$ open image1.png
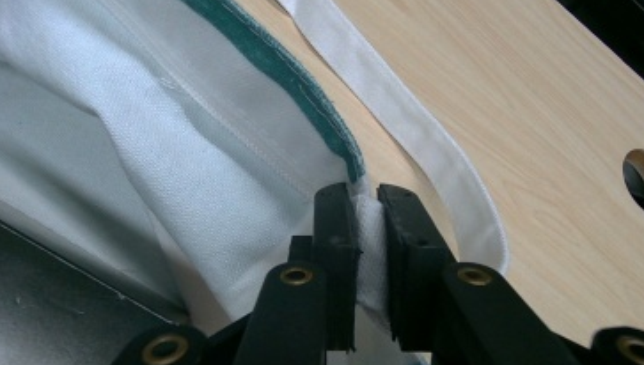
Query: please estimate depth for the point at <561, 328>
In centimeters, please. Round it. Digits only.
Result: 21
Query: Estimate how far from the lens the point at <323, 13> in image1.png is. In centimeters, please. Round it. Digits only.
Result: 22
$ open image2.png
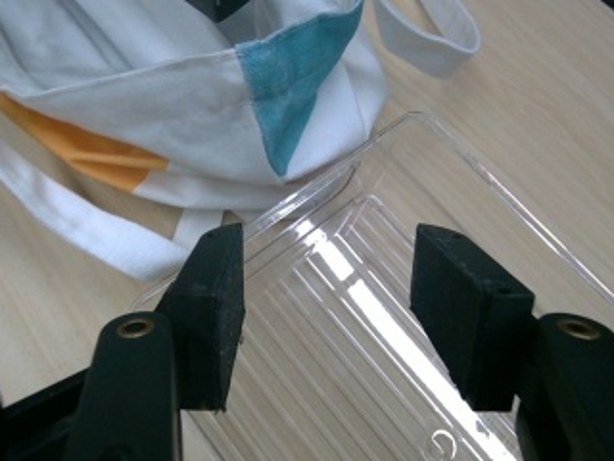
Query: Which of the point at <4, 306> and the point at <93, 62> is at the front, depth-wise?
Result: point at <4, 306>
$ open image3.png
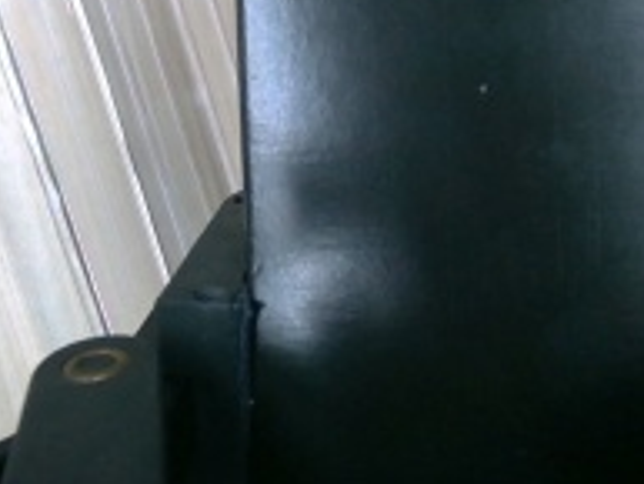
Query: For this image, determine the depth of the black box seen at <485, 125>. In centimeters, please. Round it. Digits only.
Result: 7
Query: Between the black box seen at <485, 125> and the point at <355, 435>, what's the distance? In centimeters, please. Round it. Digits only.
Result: 3
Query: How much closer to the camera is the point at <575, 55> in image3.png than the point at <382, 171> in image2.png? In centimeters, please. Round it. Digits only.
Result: 20
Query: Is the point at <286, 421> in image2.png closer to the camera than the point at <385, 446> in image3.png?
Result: No.
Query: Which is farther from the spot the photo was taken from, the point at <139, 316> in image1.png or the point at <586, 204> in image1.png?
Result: point at <586, 204> in image1.png
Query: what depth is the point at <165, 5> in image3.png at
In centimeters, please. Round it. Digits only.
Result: 23
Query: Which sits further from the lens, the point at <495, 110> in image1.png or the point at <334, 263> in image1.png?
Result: point at <495, 110> in image1.png
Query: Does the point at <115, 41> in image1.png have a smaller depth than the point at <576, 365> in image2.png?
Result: No.
